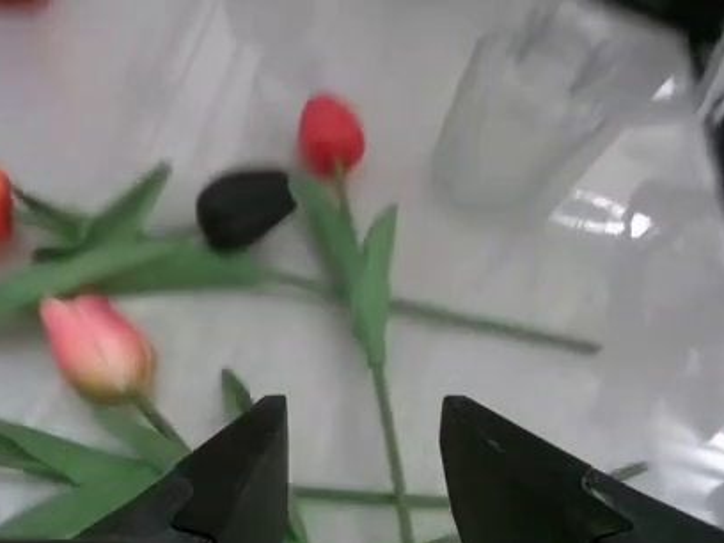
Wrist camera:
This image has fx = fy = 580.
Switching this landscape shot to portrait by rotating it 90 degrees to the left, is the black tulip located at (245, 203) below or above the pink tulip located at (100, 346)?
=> above
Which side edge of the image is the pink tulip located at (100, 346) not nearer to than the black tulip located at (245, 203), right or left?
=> right
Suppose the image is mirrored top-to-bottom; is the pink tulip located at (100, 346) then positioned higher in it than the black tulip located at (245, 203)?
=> yes
